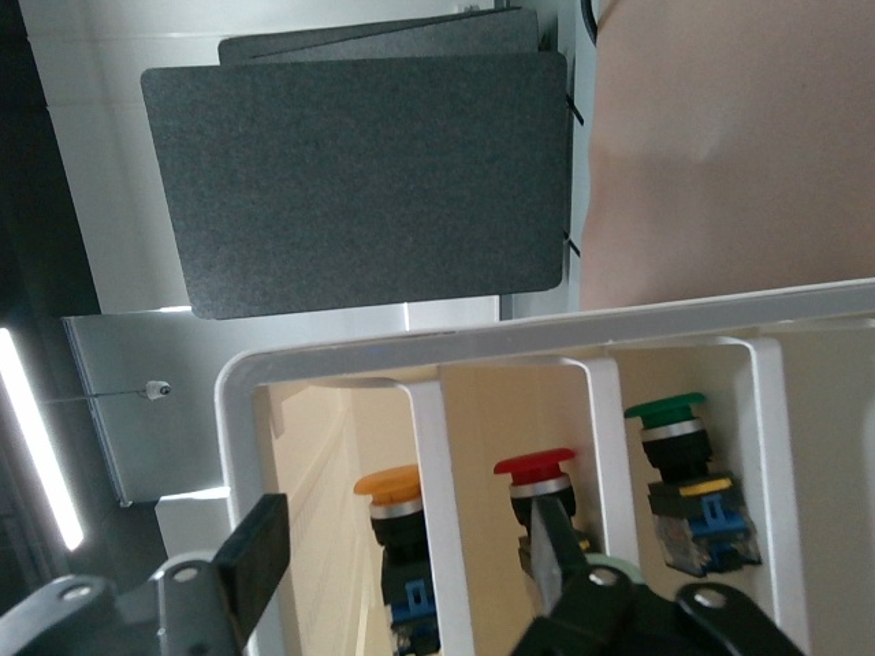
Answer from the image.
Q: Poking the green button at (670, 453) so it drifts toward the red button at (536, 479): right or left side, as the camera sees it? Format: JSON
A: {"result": "right"}
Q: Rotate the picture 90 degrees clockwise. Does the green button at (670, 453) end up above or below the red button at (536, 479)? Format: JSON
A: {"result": "below"}
